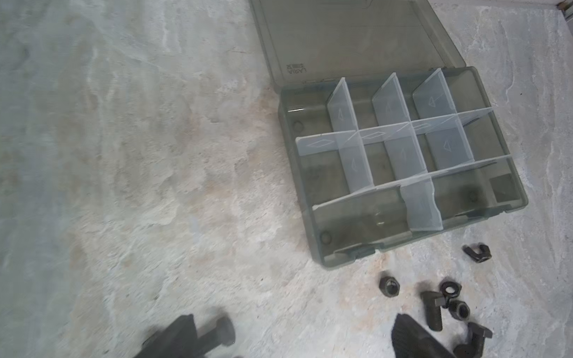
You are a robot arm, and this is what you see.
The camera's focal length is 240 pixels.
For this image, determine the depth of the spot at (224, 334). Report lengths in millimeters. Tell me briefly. The spot at (224, 334) lies at roughly 230mm from the camera.
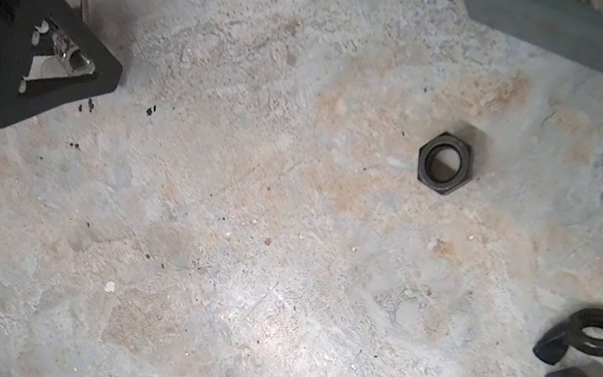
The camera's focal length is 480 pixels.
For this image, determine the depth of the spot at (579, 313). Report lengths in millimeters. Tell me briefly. The spot at (579, 313) lies at roughly 182mm from the camera.
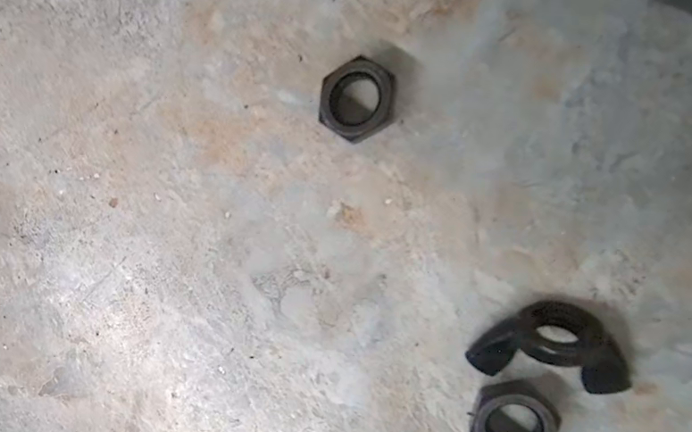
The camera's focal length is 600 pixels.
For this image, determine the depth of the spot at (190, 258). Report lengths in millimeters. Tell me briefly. The spot at (190, 258) lies at roughly 222mm from the camera.
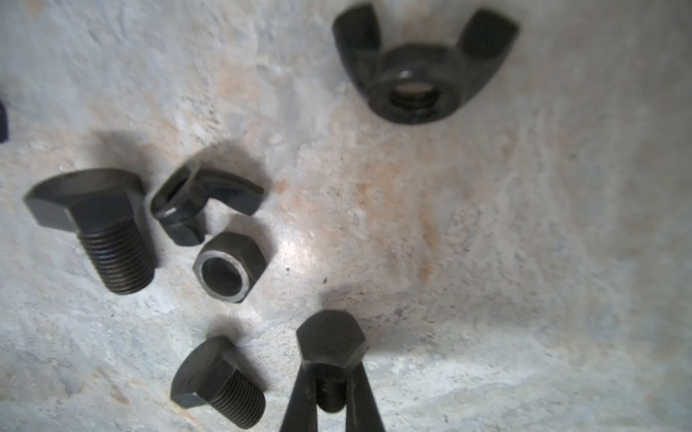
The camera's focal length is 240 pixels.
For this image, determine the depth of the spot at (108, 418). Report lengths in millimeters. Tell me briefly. The spot at (108, 418) lies at roughly 162mm from the camera.
